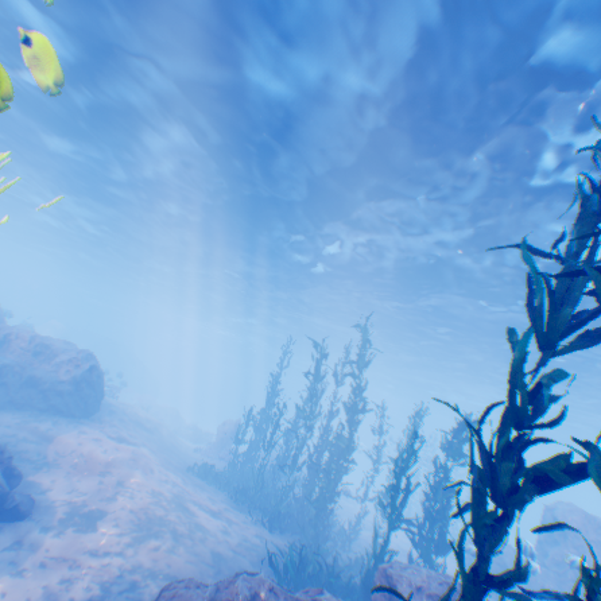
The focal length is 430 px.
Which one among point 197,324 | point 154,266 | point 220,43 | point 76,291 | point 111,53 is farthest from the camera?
point 76,291

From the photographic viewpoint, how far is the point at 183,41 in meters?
12.5

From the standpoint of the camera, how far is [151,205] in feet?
81.3

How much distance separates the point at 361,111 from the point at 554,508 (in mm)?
18702

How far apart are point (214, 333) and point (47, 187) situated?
3718cm

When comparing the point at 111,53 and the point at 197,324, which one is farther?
the point at 197,324

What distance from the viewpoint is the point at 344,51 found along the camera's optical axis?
11.4m

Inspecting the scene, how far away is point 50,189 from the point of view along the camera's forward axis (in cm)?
2757

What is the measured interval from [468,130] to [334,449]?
11.1 meters

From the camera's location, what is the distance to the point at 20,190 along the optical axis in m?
29.8

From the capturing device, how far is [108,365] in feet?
164

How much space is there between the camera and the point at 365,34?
35.2ft

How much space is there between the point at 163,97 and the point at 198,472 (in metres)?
15.3

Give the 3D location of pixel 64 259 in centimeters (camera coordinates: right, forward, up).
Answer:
(-2764, 4788, 475)

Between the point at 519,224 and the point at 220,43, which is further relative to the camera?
the point at 519,224

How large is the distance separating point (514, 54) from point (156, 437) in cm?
2025

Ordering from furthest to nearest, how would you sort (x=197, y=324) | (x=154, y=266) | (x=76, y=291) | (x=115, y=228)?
(x=76, y=291)
(x=197, y=324)
(x=154, y=266)
(x=115, y=228)

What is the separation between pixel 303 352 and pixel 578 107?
43.8 metres

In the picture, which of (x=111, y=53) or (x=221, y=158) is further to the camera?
(x=221, y=158)

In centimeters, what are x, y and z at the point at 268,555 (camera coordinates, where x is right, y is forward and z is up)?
(-81, 1023, -616)

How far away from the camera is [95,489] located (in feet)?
38.9

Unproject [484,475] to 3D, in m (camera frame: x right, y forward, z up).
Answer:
(1.80, 4.44, -1.74)

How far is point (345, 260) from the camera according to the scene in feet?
77.3
